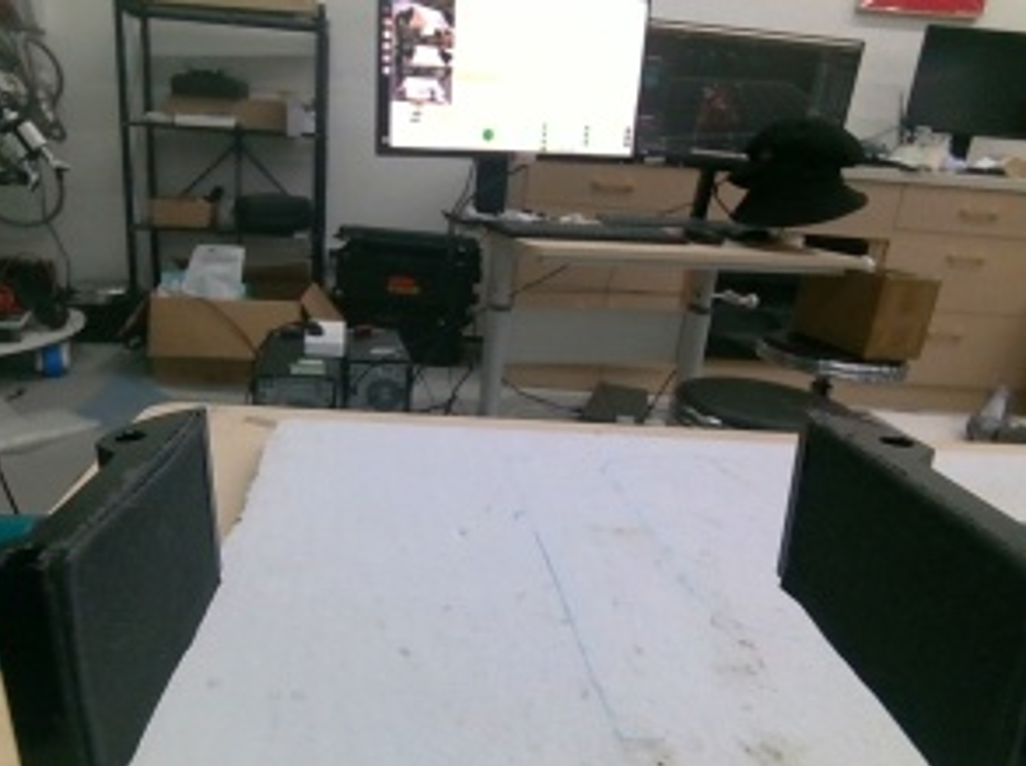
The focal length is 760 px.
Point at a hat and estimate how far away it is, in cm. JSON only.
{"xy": [800, 148], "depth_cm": 163.3}
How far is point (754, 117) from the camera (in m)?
1.902
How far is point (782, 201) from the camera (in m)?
1.688
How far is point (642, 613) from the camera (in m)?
0.291
